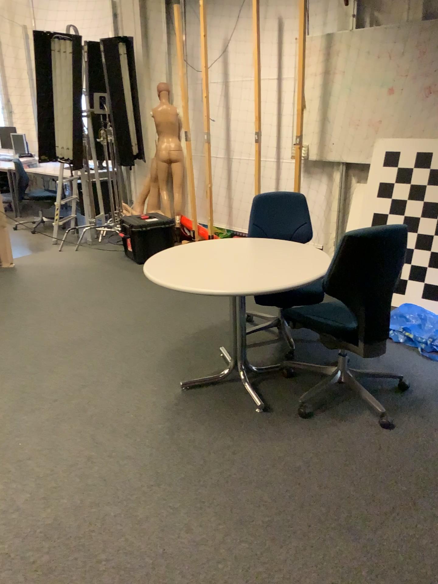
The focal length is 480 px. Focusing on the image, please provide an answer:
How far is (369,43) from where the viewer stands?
3.79 meters

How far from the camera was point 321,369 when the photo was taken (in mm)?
2869

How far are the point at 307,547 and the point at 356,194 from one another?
9.87ft

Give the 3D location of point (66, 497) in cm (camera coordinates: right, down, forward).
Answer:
(-62, 86, 197)

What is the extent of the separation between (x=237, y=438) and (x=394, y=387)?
38.5 inches

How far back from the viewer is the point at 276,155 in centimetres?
457

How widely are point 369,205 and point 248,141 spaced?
1524 millimetres

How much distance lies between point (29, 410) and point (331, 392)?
1.60 meters

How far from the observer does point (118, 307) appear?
152 inches

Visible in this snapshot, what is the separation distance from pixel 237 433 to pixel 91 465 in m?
0.69

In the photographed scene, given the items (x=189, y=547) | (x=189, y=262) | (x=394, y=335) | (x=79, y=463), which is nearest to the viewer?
(x=189, y=547)

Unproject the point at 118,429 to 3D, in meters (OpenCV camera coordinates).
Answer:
(-0.49, 0.71, 2.39)

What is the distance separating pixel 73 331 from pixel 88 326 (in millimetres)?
122

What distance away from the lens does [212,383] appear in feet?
9.08

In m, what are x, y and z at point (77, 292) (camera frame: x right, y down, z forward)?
(-1.22, 0.06, 4.20)

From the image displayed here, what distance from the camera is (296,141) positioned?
13.8 ft

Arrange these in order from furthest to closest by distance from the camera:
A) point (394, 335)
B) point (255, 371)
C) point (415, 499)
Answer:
point (394, 335) → point (255, 371) → point (415, 499)

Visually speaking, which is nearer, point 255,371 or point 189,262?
point 189,262

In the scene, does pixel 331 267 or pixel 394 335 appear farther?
pixel 394 335

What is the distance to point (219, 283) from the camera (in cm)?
221

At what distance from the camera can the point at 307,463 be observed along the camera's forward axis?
213cm

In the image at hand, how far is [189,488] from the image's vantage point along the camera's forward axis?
201cm

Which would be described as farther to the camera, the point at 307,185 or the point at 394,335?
the point at 307,185
